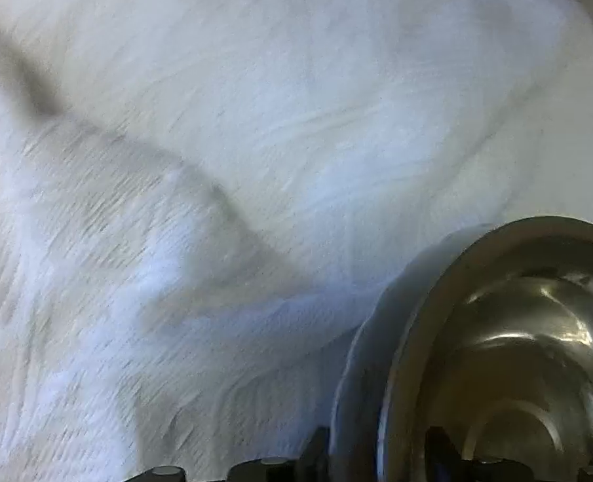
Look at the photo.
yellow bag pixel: yellow bag not found
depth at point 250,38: 19.7 centimetres
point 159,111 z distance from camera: 18.6 centimetres
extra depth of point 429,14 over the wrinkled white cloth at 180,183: 5.0 centimetres
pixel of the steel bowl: 547,360
